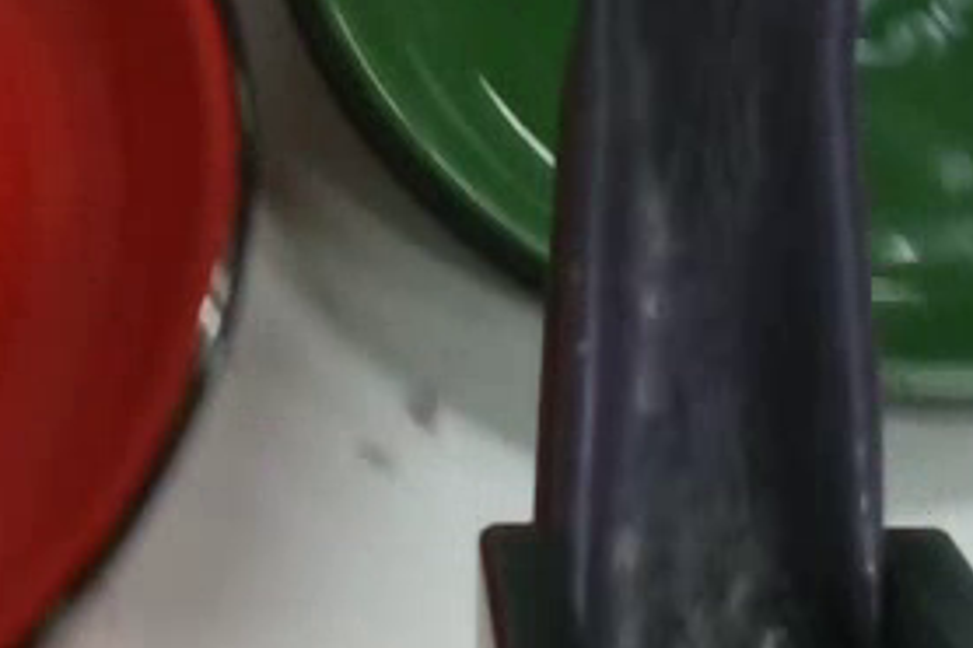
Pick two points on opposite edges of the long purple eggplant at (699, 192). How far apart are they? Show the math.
Physical size ≈ 2.6 cm
Opposite edges: (558, 195), (859, 189)
Size in the image = √((859 − 558)² + (195 − 189)²) = 301 px
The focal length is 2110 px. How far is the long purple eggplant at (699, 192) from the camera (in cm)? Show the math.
Depth = focal length × physical size ÷ size in the image = 2110 × 2.6 ÷ 301 = 18.2 cm
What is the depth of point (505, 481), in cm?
35.7
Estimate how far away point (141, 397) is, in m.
0.332
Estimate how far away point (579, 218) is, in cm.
18.8
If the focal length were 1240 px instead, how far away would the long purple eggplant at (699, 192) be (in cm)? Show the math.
Depth = focal length × physical size ÷ size in the image = 1240 × 2.6 ÷ 301 = 10.7 cm
